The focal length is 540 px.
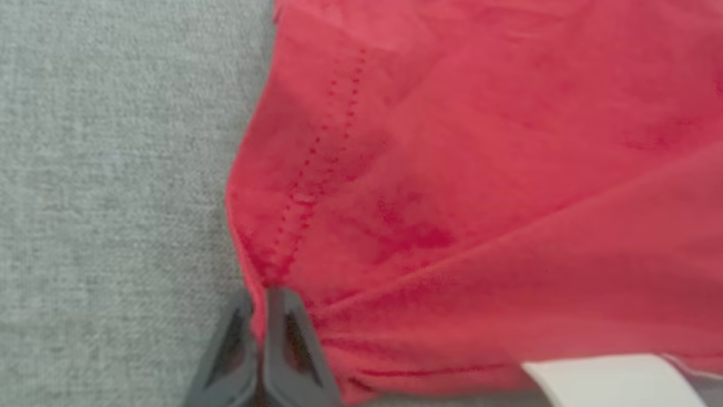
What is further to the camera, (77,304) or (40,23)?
(40,23)

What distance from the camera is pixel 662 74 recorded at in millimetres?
191

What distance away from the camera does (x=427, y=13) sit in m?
0.177

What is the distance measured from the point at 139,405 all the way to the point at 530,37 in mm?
158

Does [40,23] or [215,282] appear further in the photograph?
[40,23]

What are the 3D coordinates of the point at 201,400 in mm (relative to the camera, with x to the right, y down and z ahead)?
(-22, 28, 71)

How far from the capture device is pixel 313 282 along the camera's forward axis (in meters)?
0.107

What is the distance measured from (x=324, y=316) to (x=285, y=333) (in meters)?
0.016

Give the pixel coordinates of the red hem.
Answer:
(307, 200)

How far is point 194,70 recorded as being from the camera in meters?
0.129

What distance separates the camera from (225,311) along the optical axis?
0.291 feet

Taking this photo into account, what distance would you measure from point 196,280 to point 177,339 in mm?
13

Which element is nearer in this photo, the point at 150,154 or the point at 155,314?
the point at 155,314

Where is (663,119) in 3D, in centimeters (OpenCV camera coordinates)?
(8.8, -2.4, 18.3)

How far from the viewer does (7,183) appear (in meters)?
0.092

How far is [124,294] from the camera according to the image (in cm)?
8.7

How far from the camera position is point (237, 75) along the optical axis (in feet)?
0.437
